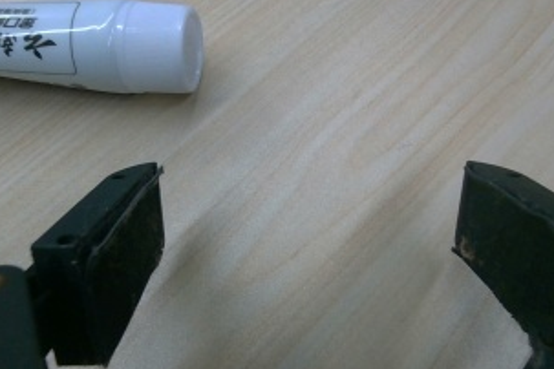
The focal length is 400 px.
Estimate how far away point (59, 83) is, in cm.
12.2
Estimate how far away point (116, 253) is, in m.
0.07
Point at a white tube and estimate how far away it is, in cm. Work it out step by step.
Pixel: (103, 44)
Opposite edges: (47, 2), (47, 81)
Size in the image = 81 − 2 = 79 px
Physical size ≈ 2.3 cm
Distance = focal length × physical size / size in the image = 400 × 2.3 / 79 = 11.6 cm
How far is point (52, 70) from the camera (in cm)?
11.7
